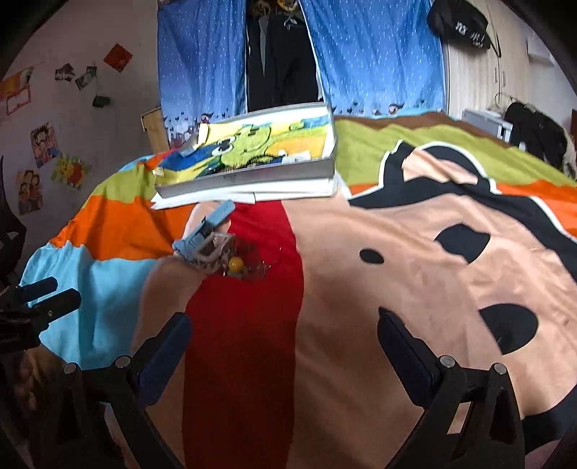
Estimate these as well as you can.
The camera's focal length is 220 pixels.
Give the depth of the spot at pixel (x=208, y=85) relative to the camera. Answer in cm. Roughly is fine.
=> 95
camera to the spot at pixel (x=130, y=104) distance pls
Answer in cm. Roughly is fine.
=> 159
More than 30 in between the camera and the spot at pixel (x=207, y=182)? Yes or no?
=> No
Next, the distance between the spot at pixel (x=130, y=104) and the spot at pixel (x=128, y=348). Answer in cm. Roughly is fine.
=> 272
